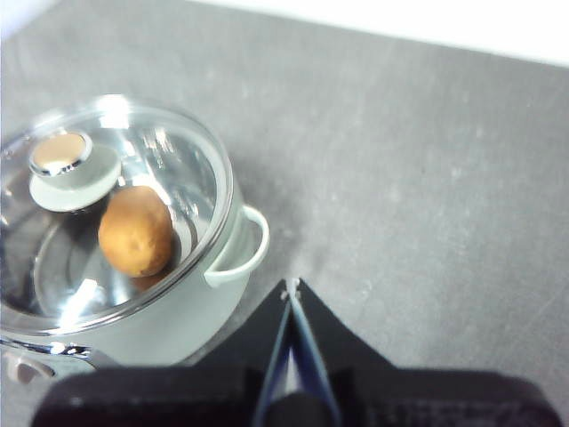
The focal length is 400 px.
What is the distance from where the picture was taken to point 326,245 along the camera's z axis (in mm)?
461

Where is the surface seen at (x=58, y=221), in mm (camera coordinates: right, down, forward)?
(-244, 9, 421)

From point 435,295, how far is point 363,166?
0.631ft

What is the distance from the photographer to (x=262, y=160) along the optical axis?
1.792ft

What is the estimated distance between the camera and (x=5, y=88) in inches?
26.43

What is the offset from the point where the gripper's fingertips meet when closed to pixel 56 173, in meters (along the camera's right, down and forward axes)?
(-0.168, -0.054, 0.155)

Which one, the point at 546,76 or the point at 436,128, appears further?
the point at 546,76

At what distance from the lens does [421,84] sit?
61.7 cm

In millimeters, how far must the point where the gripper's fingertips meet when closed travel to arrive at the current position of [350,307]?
298

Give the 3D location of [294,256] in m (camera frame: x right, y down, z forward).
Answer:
(0.004, 0.051, 0.455)

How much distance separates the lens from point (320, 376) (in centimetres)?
8.0

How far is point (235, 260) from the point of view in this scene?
1.112ft

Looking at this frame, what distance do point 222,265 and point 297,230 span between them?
0.544ft

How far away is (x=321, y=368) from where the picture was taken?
7.9cm

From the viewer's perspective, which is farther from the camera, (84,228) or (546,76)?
(546,76)

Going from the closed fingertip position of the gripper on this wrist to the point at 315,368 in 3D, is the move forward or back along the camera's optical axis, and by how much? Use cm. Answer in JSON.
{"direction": "back", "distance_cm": 4.9}

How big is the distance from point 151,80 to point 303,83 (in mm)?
251

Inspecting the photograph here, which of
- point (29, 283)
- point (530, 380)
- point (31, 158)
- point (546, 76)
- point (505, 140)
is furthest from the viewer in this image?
point (546, 76)

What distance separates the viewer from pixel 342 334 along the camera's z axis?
0.301 ft

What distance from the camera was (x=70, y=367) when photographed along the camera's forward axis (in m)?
0.31

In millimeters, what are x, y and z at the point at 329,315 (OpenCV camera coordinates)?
(9, 26, 100)

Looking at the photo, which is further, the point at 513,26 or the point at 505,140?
the point at 513,26

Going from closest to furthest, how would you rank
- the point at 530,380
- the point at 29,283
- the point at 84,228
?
the point at 530,380 → the point at 29,283 → the point at 84,228

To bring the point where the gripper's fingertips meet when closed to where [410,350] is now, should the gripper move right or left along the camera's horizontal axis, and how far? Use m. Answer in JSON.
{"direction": "right", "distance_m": 0.114}

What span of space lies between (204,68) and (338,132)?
0.893ft

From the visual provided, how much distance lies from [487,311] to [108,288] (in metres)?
0.39

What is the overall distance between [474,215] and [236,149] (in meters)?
0.32
